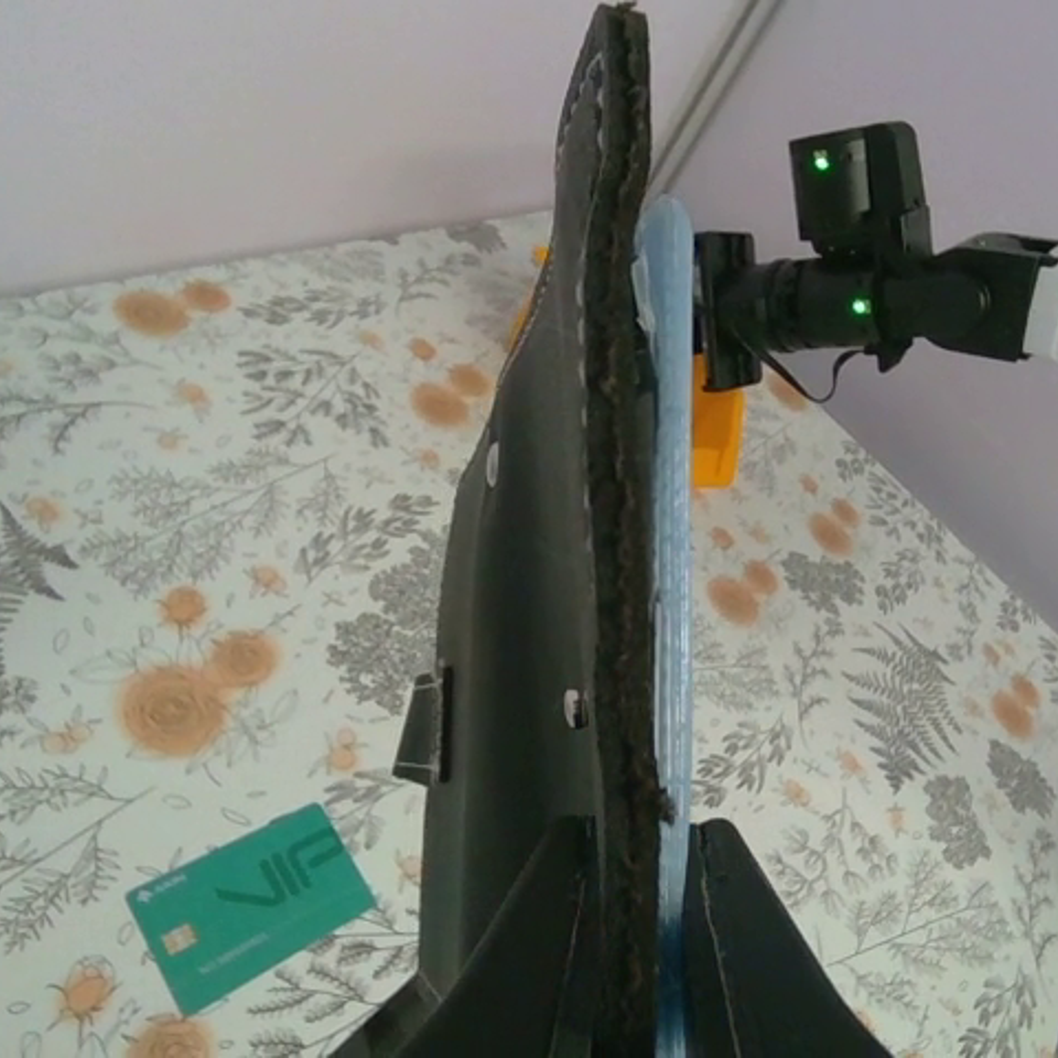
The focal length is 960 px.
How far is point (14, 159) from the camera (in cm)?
47.2
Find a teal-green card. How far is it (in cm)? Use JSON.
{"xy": [252, 904], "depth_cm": 39.0}
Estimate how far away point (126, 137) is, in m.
0.510
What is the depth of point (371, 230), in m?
0.720
